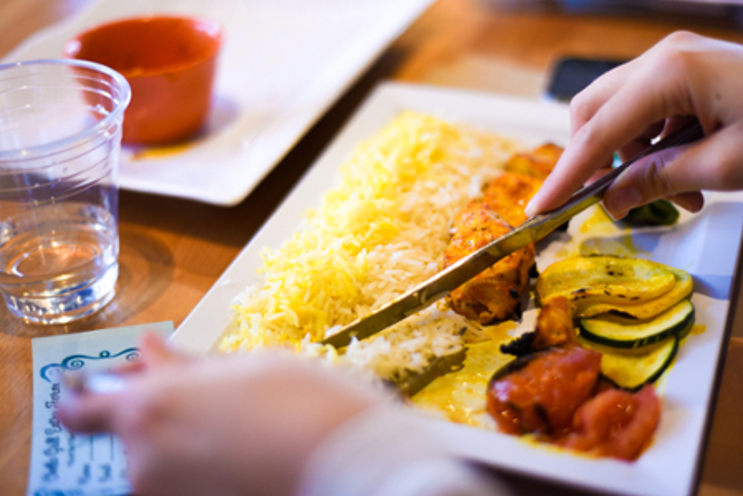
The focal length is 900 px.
Can you tell whether the red ceramic bowl is broader than 6 inches?
=> no
Quick one: is the grilled chicken piece at pixel (495, 278) under 0.78 inches wide?
=> no
